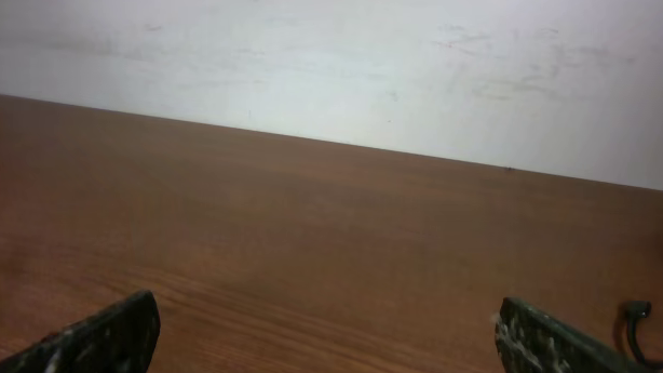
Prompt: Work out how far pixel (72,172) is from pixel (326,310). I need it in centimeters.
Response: 44.2 centimeters

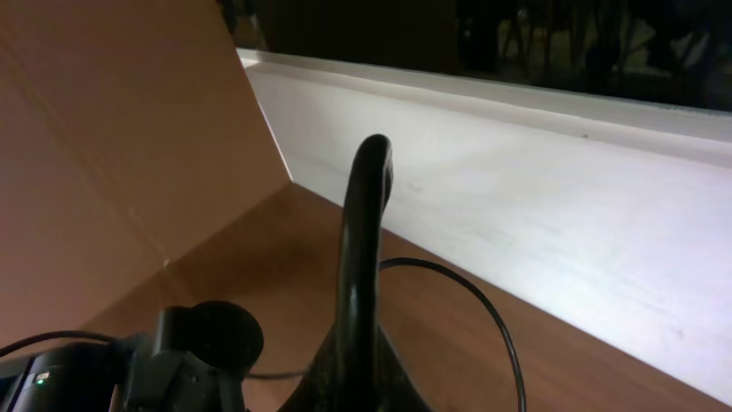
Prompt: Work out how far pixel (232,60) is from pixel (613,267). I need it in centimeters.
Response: 89.3 centimeters

